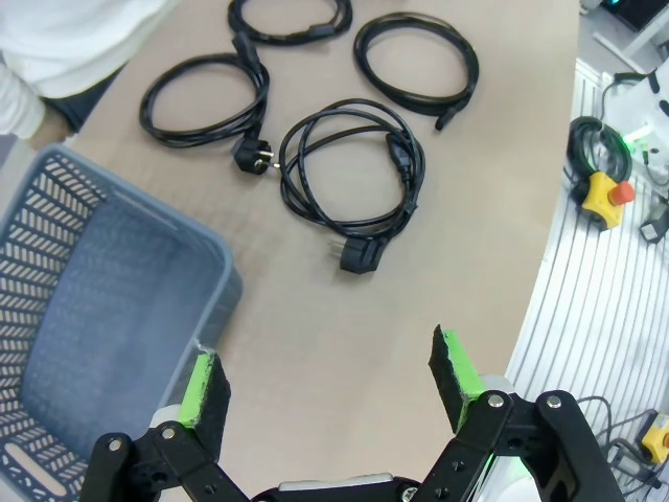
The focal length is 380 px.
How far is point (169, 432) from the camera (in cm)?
9.0
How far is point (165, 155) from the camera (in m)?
0.40
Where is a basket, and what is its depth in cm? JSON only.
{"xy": [117, 284], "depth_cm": 36.6}
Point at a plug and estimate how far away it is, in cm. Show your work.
Position in the image: (252, 154)
Opposite edges: (237, 163), (269, 148)
Size in pixels = √((269 − 237)² + (163 − 148)²) = 35 px
Actual size ≈ 3.7 cm
Distance = focal length × actual size ÷ size in pixels = 380 × 3.7 ÷ 35 = 40.2 cm
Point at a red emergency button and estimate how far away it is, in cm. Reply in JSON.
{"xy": [621, 194], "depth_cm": 50.7}
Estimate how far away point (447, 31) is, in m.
0.46
